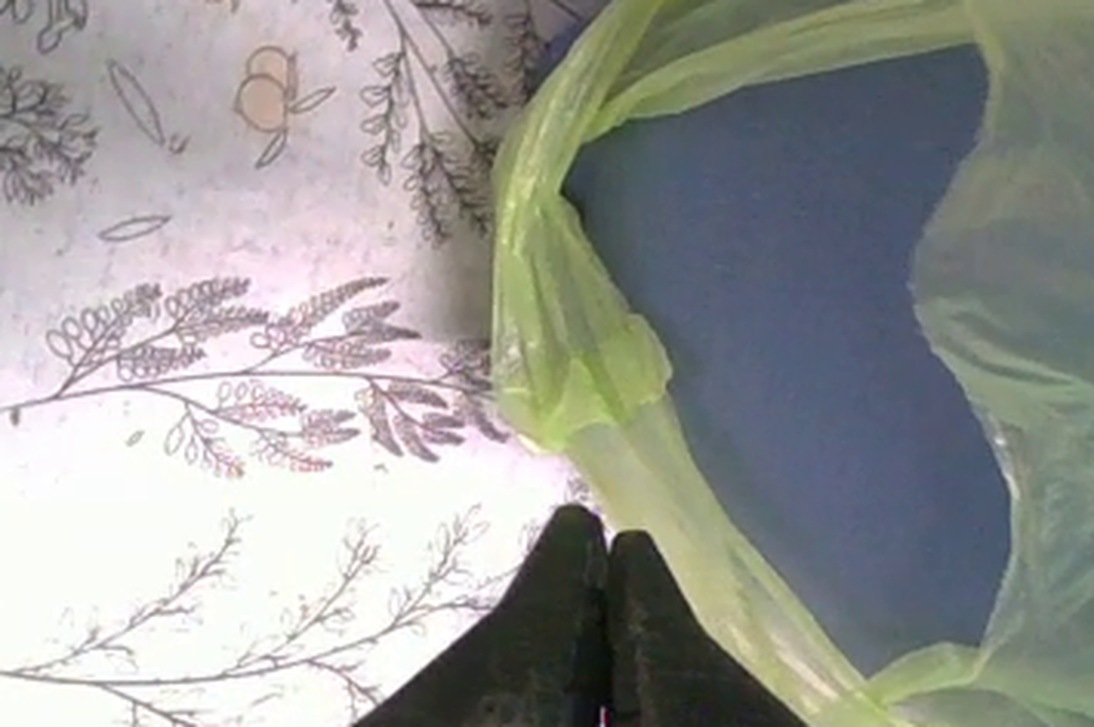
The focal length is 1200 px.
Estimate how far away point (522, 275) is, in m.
0.218
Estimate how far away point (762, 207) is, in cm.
18.4
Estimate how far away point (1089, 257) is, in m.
0.127
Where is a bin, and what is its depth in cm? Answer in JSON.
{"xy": [805, 340], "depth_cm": 18.0}
